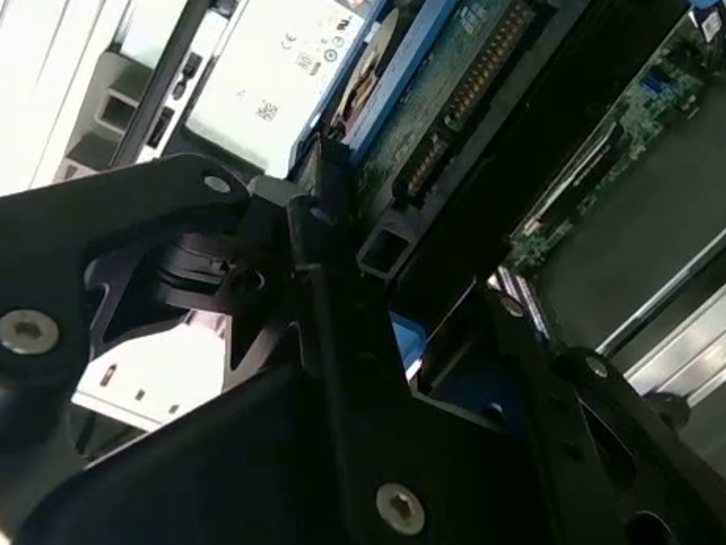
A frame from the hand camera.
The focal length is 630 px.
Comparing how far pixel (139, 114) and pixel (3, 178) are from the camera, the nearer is pixel (139, 114).
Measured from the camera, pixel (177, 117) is 329 mm away.
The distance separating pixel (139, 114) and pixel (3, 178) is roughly 280 mm.
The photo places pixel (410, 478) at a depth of 72 mm.
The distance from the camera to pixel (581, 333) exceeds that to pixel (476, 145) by 344 mm.
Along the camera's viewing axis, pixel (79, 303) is 76 mm out.
